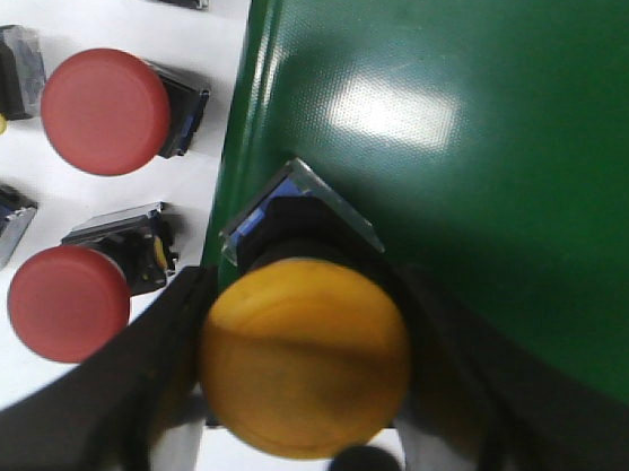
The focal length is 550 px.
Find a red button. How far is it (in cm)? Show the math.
Pixel: (106, 105)
Edge pixels: (42, 111), (169, 111)
Apparent size = 169 − 42 = 127 px
Physical size ≈ 3.7 cm
Depth = focal length × physical size ÷ apparent size = 550 × 3.7 ÷ 127 = 16.0 cm
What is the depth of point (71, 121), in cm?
16.5
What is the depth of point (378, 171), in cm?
17.3
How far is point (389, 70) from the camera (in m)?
0.168
